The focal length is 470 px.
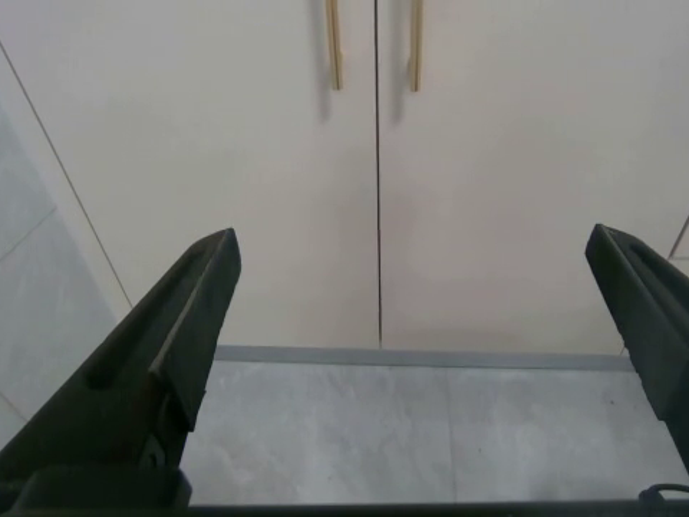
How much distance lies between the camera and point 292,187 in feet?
1.930

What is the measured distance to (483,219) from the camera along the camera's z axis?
1.942 feet

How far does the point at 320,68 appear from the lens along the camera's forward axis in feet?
1.611

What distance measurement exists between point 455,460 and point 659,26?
24.97 inches

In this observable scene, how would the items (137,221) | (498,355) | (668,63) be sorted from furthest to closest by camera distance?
(498,355), (137,221), (668,63)

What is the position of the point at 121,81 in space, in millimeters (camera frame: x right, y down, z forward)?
(-240, -191, 522)

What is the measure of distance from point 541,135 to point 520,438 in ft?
1.632

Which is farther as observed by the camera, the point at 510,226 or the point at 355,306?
the point at 355,306

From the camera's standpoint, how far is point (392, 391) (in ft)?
2.725

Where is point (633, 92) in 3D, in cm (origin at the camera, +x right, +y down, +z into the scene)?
(30.5, -17.6, 47.4)

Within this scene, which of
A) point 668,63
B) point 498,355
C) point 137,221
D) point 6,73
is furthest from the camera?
point 498,355

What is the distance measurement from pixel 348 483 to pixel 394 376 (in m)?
0.205

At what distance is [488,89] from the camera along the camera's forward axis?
1.599ft

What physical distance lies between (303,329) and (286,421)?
0.172 meters

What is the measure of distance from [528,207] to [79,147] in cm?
55.1

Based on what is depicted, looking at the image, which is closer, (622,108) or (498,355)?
(622,108)

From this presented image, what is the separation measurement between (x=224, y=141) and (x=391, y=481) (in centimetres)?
54.4

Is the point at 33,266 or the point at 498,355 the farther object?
the point at 498,355

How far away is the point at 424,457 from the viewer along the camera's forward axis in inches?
28.98

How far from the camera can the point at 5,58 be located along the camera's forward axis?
20.54 inches

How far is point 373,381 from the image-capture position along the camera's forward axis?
84.8 centimetres

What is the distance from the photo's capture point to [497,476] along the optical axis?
0.704 m

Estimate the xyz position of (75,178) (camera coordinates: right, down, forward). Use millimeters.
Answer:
(-338, -100, 614)
